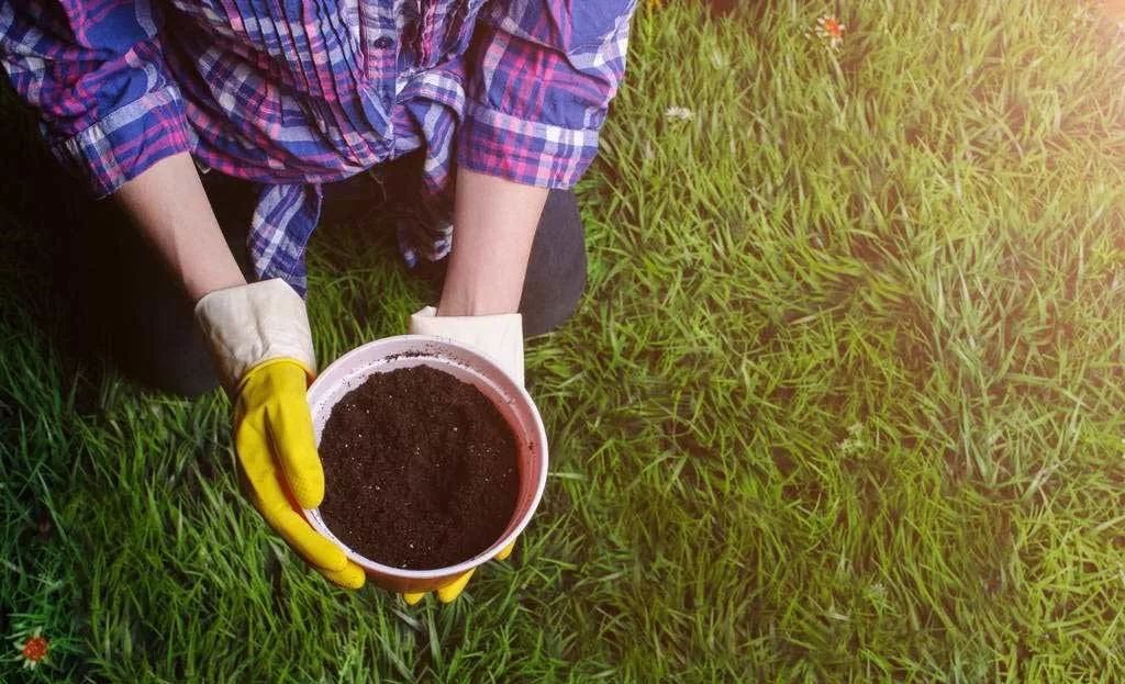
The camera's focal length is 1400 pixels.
the pink plastic pot near [467, 373] distance from the glove cuff near [254, 328] ... 0.19 m.
the glove cuff near [254, 328] camera depth ... 1.20 m.
distance the yellow rubber glove near [275, 410] to the pot rim near [508, 389] ... 0.20 m.
nearer of the dark trousers and the yellow rubber glove near [275, 410] ... The yellow rubber glove.
dist the dark trousers near [167, 316] to pixel [775, 493] ... 0.67 m.
the pot rim or pixel [624, 286] farther away ... Pixel [624, 286].
the pink plastic pot near [467, 373] distance from lens ... 1.20 m.
